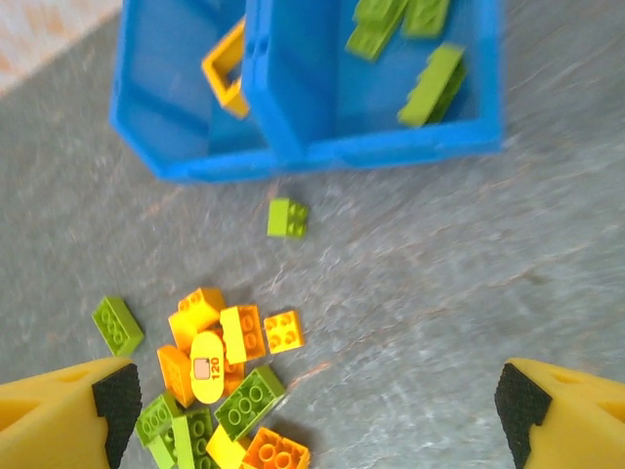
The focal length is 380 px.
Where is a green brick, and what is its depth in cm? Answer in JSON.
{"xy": [120, 331], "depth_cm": 41.9}
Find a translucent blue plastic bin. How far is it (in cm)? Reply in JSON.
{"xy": [324, 105], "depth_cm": 33.9}
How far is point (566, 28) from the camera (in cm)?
28.0
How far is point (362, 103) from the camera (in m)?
0.342
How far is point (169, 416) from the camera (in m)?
0.374
